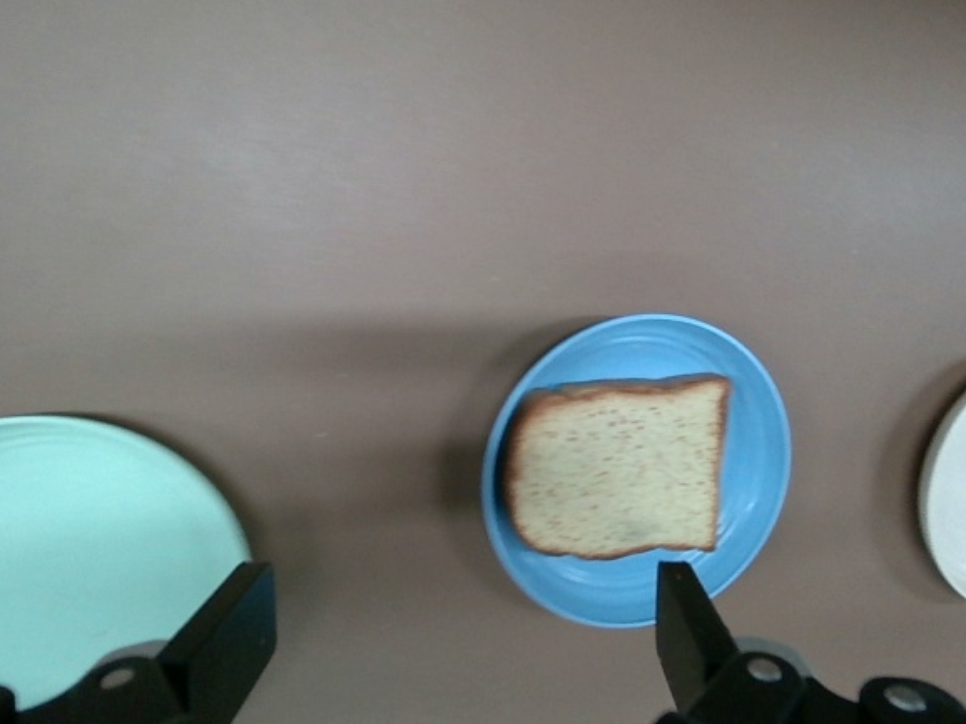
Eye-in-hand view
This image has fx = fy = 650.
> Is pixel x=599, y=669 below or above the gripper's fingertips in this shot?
In the shot, pixel x=599, y=669 is below the gripper's fingertips.
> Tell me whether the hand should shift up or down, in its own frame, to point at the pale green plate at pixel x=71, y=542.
The gripper should go down.
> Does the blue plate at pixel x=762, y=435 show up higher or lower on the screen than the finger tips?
In the picture, the blue plate at pixel x=762, y=435 appears higher than the finger tips.
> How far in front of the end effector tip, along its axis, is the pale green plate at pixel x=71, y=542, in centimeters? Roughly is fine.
About 17 centimeters.
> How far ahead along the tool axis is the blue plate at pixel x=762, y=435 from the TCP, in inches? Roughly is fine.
Around 10 inches forward.
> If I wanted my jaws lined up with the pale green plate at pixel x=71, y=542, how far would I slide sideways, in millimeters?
Probably 224 millimeters left.
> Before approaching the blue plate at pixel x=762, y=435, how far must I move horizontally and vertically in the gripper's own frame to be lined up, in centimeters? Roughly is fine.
Move 17 centimeters right and 3 centimeters down.
